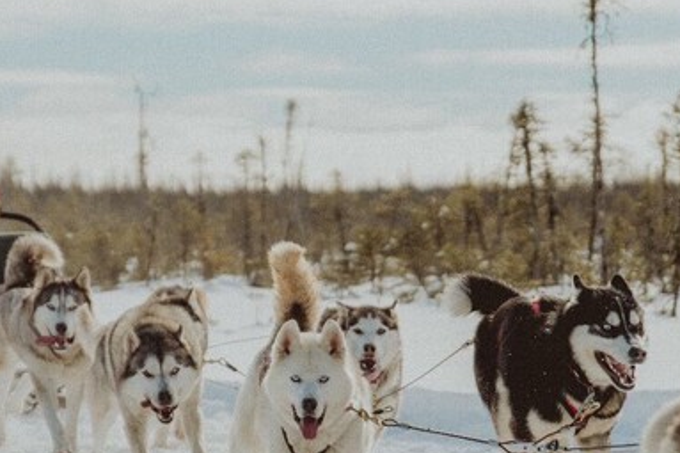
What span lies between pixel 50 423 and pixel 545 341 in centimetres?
321

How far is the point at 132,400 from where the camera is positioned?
5848mm

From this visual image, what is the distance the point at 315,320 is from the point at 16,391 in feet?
10.5

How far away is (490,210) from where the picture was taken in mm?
27176

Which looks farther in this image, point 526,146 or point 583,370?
point 526,146

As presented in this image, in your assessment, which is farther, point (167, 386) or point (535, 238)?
point (535, 238)

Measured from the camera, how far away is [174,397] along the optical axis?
5709 mm

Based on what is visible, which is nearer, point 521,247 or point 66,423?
point 66,423

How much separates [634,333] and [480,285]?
116 centimetres

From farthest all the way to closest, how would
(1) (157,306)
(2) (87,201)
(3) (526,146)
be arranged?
1. (2) (87,201)
2. (3) (526,146)
3. (1) (157,306)

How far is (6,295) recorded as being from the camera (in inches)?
295

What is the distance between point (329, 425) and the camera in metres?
4.93

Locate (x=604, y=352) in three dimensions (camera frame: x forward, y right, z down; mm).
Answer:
(5220, 1162, 553)

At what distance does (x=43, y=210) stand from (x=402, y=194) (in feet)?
69.4

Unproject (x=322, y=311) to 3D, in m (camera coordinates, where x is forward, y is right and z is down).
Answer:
(6.53, -0.09, 0.46)

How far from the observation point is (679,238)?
17899 millimetres

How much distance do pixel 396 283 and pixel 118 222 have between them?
14688 mm

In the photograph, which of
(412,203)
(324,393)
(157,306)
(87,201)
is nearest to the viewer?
(324,393)

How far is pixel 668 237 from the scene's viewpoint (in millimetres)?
20271

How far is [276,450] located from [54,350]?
7.74 ft

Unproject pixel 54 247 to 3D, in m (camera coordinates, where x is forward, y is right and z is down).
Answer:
(7.57, -1.72, 0.14)

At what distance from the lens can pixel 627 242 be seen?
2341 cm

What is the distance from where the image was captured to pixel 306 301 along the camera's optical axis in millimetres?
6074
